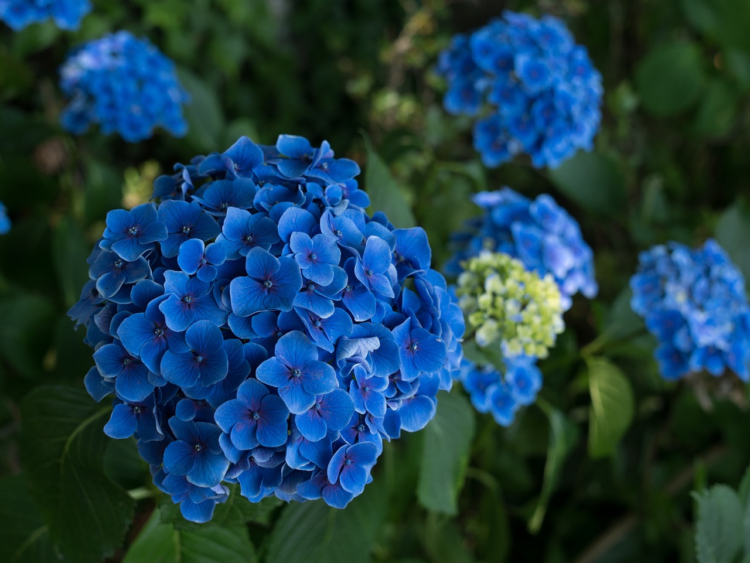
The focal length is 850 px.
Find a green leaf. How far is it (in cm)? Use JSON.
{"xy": [554, 460], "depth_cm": 57.1}
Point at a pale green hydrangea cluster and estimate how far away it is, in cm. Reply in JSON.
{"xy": [510, 305], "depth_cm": 45.6}
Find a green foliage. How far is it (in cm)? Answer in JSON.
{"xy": [445, 453], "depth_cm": 47.8}
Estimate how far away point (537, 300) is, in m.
0.46
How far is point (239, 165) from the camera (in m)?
0.41
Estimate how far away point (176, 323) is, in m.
0.35
